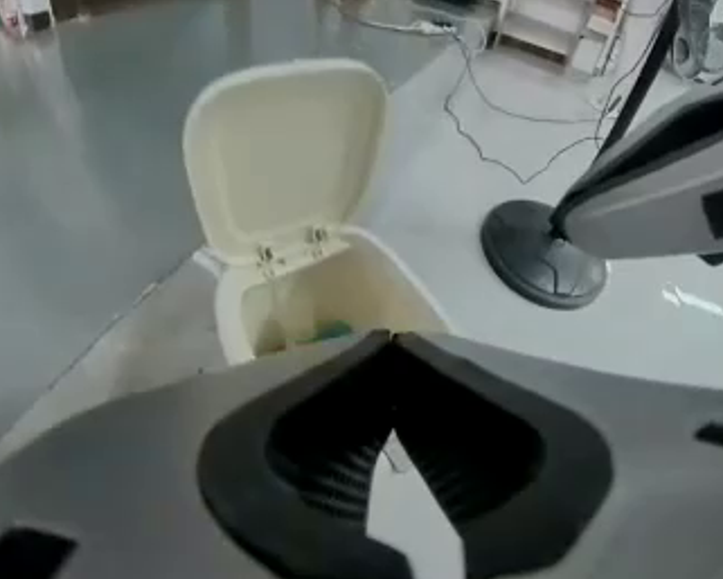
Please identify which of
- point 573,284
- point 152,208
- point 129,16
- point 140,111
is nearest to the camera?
point 152,208

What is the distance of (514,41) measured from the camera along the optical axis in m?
2.224

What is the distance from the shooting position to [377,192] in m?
1.034

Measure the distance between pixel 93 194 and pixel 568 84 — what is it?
273.5 centimetres

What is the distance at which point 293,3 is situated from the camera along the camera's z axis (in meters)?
1.481

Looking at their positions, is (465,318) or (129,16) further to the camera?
(129,16)

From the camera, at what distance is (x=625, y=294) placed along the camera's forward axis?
0.872 meters

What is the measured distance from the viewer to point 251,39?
106.2cm

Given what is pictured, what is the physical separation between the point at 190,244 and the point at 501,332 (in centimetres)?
68.5

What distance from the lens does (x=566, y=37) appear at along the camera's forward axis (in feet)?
6.482

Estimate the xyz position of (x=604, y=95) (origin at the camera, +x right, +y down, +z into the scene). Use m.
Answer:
(1.807, -1.293, 1.812)

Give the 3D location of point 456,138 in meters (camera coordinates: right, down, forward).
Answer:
(0.398, -0.615, 1.272)

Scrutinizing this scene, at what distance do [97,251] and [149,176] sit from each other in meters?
0.193

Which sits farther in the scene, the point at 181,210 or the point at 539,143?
the point at 539,143

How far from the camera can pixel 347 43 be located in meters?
1.127

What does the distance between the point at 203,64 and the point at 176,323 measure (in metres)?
0.908

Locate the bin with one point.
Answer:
(314,294)

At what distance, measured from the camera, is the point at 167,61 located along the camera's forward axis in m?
0.889
